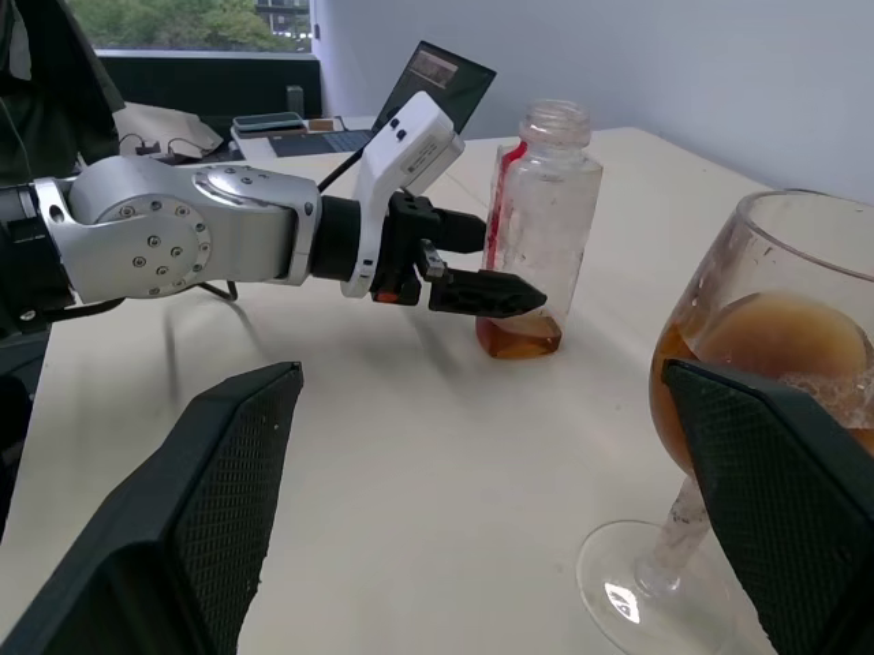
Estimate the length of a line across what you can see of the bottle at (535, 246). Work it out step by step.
Actual size ≈ 16.5 cm
Opposite edges: (515, 358), (561, 102)
Size in pixels = sqrt((561 - 515)^2 + (358 - 102)^2) = 260 px
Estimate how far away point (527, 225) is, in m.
0.319
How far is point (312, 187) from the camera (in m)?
0.304
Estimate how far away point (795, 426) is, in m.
0.070
